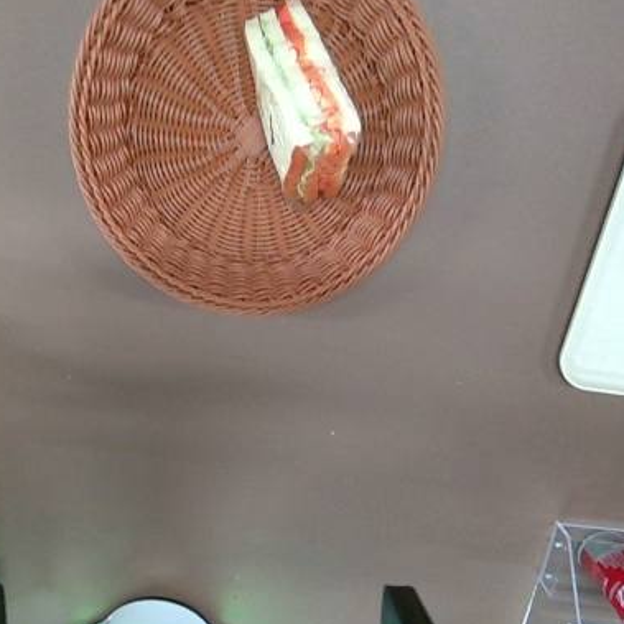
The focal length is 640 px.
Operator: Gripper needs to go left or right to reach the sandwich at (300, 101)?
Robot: Right
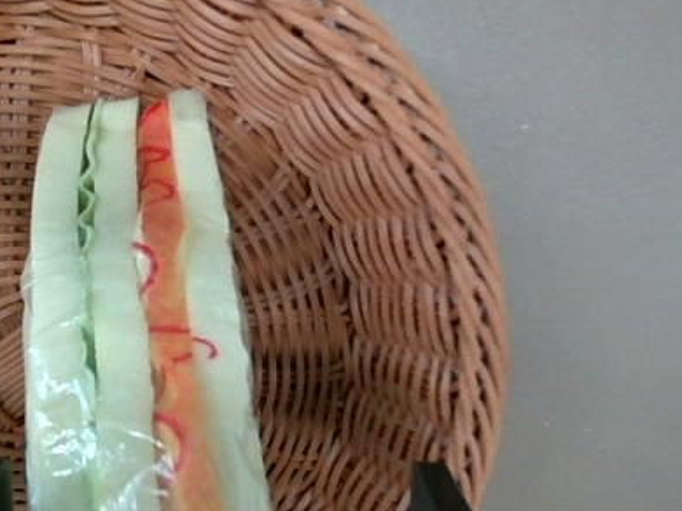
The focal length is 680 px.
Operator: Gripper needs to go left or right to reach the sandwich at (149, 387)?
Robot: Left
